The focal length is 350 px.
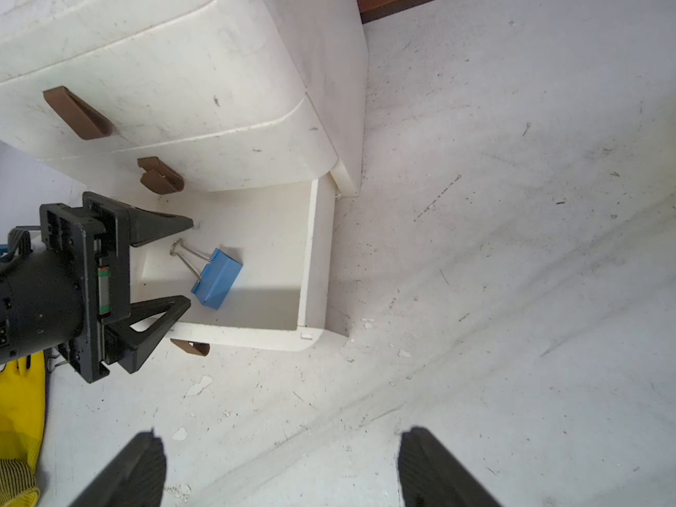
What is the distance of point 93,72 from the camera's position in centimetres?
15.9

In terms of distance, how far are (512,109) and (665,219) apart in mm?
132

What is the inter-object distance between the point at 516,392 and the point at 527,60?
0.267 m

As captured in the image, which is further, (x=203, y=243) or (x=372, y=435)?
(x=203, y=243)

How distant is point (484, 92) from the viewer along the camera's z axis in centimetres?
34.9

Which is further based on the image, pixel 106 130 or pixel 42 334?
pixel 106 130

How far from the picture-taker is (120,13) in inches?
5.07

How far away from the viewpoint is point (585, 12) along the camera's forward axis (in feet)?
1.133

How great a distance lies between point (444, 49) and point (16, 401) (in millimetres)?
622

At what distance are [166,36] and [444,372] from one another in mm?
281

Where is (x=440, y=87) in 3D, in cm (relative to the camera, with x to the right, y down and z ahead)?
(9.6, -15.1, 36.1)

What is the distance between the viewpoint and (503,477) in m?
0.269

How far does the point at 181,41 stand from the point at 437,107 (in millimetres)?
270

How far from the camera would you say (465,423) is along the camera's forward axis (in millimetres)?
282

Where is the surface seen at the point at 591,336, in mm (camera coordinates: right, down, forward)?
(174, 54, 281)

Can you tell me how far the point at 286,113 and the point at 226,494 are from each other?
309 mm

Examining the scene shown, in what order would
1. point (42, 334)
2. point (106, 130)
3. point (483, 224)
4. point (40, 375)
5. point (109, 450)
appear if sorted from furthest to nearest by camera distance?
1. point (40, 375)
2. point (109, 450)
3. point (483, 224)
4. point (106, 130)
5. point (42, 334)

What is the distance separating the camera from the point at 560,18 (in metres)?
0.350

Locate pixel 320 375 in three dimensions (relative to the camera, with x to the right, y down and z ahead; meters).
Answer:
(-0.018, 0.101, 0.315)

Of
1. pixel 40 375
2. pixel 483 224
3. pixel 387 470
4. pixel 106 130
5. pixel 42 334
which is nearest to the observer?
pixel 42 334

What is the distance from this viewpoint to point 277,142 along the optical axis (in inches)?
8.83

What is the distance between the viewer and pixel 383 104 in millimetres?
372

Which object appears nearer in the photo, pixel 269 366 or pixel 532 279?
pixel 532 279
